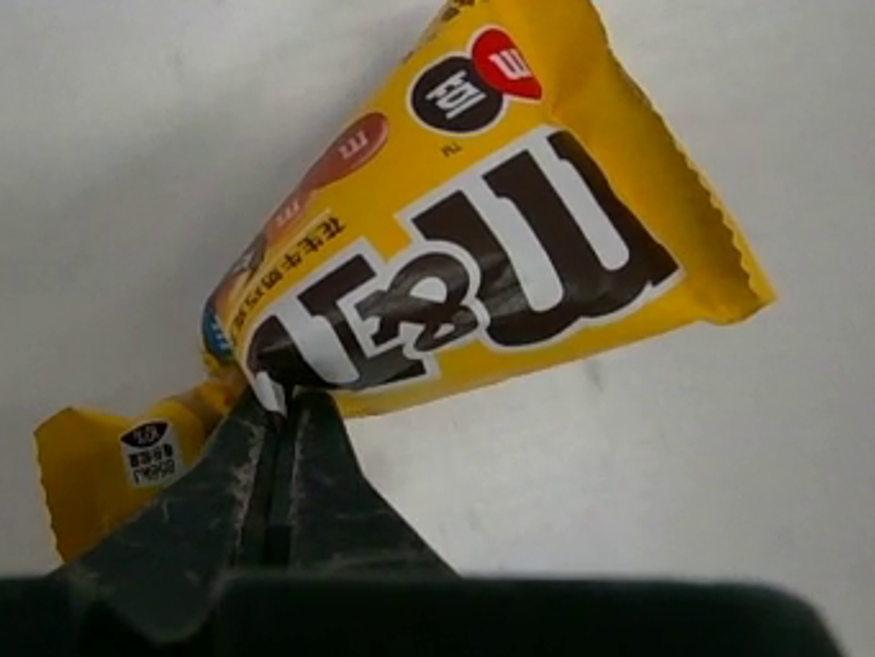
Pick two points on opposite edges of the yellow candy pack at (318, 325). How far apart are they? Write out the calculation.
True size ≈ 10.3 cm
Endpoints: (48, 502), (652, 108)
Size in the image = √((652 - 48)² + (502 - 108)²) = 721 px
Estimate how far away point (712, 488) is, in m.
0.200
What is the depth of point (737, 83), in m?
0.191
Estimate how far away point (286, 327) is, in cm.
13.7
